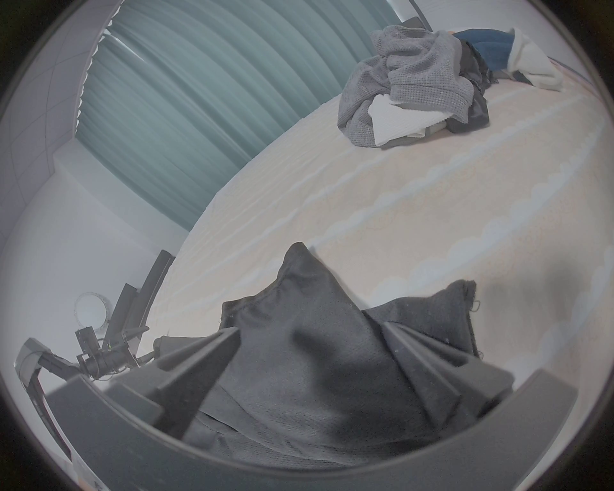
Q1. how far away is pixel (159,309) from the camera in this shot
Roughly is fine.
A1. 22 inches.

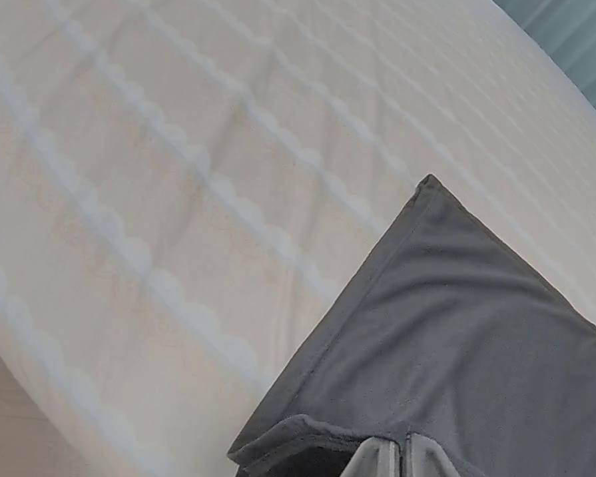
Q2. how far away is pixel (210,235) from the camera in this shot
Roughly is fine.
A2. 9 inches.

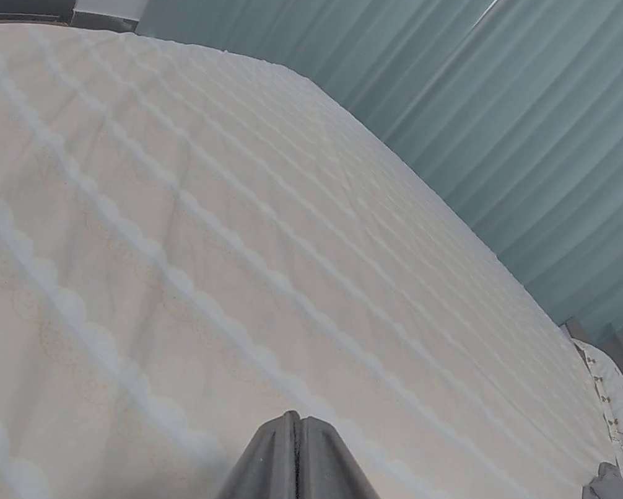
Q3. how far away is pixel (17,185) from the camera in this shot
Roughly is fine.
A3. 7 inches.

